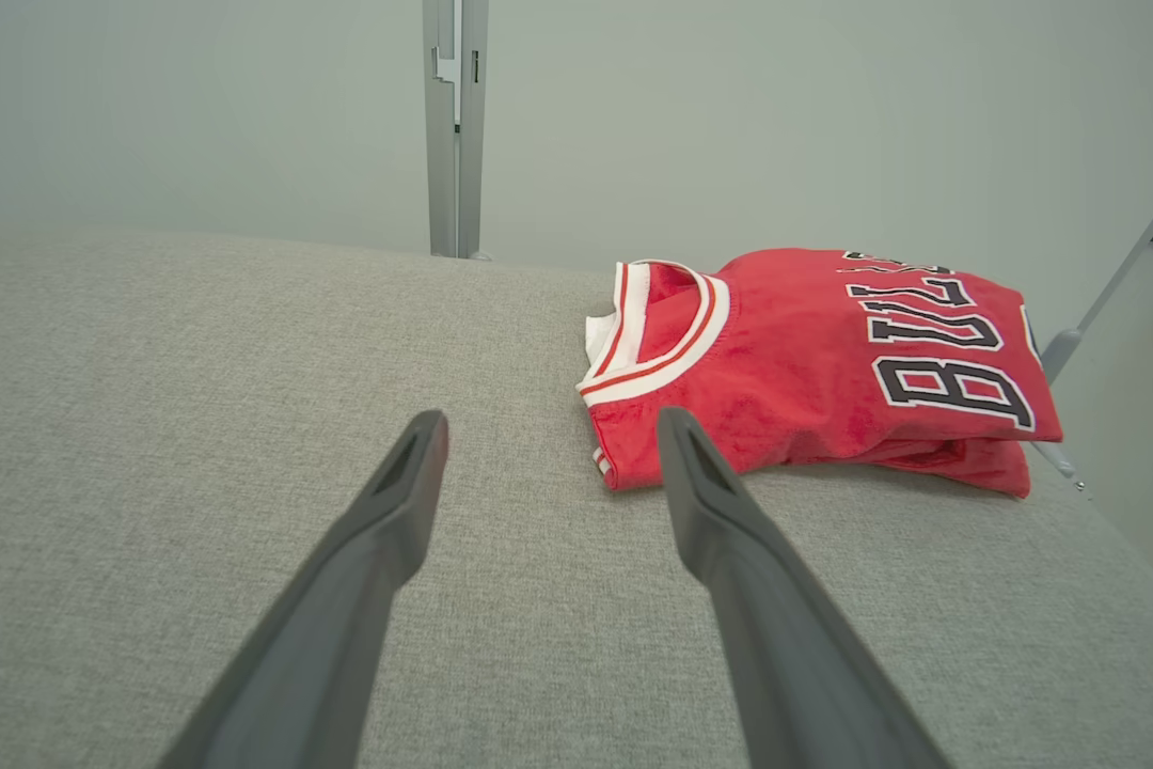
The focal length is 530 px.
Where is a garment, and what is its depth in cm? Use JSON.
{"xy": [838, 356], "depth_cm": 25.5}
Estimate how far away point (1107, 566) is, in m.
0.246
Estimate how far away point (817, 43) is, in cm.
61.9
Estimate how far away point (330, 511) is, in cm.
21.7
